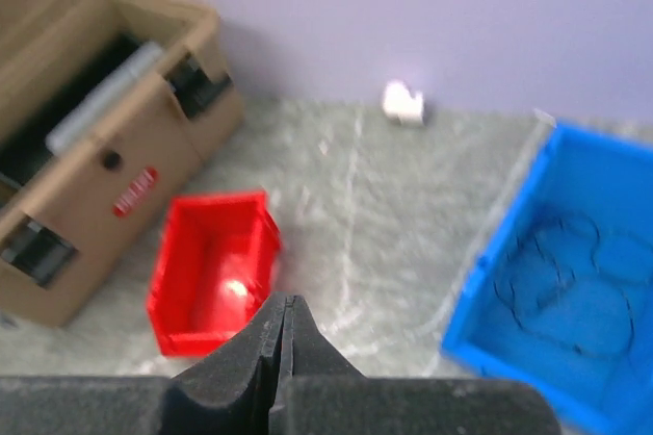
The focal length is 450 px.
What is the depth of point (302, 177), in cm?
61.6
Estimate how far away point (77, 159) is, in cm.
47.5
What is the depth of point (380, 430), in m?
0.031
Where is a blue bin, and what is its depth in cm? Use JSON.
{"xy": [584, 320], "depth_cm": 44.0}
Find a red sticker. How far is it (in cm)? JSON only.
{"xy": [131, 198], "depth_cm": 57.7}
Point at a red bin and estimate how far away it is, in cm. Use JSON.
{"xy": [219, 247], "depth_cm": 58.7}
